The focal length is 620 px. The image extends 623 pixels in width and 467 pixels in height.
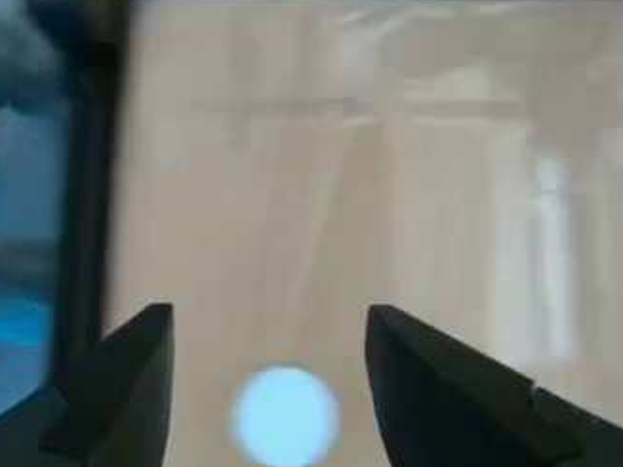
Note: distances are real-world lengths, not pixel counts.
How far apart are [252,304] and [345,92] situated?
0.289 feet

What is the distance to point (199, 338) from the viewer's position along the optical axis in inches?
8.89

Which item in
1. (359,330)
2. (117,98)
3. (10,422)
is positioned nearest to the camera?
(10,422)

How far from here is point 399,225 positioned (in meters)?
0.235

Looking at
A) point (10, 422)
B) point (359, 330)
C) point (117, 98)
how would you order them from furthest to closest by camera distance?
point (117, 98), point (359, 330), point (10, 422)

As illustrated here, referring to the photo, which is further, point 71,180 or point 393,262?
point 71,180

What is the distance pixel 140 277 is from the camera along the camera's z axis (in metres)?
0.228

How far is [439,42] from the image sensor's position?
9.66 inches

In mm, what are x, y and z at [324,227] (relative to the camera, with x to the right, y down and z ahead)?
(4, -2, 234)

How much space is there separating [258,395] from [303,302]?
0.037 meters

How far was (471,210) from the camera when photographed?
0.236 m

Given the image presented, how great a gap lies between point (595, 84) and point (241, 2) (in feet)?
0.449

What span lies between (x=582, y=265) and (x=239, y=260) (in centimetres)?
12.2

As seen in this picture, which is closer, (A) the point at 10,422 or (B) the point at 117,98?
(A) the point at 10,422

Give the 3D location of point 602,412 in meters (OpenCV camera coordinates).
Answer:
(0.098, 0.061, 0.228)

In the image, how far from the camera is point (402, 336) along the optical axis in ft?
0.317

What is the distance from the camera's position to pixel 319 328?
228 millimetres

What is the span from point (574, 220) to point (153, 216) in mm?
153

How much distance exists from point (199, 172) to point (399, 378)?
15.5 centimetres

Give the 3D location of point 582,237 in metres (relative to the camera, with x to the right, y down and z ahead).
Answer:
(0.095, 0.001, 0.236)

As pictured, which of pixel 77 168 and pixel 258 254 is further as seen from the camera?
pixel 77 168

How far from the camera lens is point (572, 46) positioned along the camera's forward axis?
0.246 m

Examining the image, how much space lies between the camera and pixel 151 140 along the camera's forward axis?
23.6 centimetres
